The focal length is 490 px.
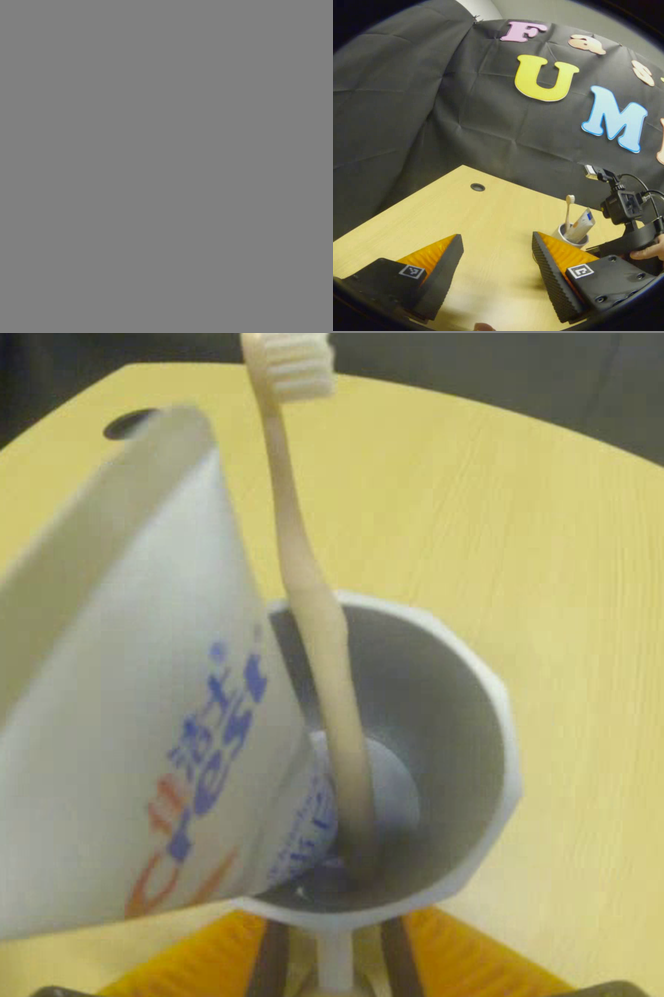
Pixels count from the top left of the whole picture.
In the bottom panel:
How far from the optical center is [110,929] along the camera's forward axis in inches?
6.27

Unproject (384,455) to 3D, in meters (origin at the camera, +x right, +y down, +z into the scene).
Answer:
(0.036, -0.165, 0.299)

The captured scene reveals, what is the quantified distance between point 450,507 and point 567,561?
0.265 ft

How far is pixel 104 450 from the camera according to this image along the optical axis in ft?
1.034

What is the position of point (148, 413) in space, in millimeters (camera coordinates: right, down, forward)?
(-161, -251, 341)

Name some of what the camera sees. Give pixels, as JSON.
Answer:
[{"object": "cup", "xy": [412, 757]}, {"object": "toothbrush", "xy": [307, 578]}]

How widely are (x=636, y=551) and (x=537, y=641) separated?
12.4cm

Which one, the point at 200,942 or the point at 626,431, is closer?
the point at 200,942

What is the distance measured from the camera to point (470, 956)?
0.091m

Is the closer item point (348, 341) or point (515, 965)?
point (515, 965)

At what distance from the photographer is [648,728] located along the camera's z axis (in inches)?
7.86

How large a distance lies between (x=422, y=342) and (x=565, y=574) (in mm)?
329

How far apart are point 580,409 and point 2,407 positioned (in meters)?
0.694

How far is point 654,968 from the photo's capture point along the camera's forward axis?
138 mm

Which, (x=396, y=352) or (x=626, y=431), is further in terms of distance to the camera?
(x=396, y=352)

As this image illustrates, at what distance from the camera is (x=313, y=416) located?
327mm

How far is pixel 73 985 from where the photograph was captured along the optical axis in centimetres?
14.3

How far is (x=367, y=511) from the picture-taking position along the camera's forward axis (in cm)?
27.0
